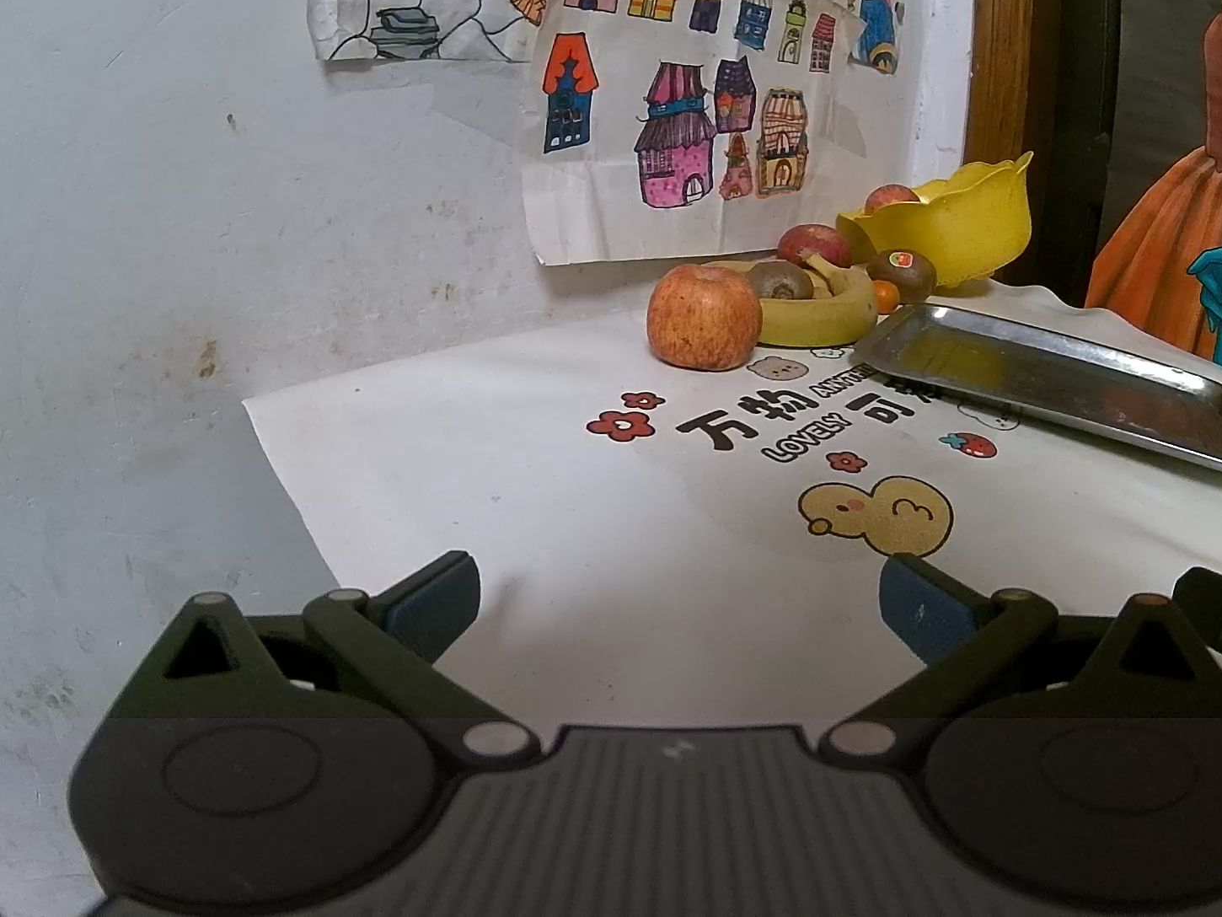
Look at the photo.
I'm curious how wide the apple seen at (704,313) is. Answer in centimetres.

About 6.7 cm.

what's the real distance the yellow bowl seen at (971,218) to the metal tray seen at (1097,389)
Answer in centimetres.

Roughly 21.6 cm.

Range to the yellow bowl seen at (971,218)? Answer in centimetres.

Looks like 51.9 cm.

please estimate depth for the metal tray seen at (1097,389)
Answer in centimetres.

I'd estimate 38.1 cm.

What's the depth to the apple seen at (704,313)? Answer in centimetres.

Looks like 34.6 cm.

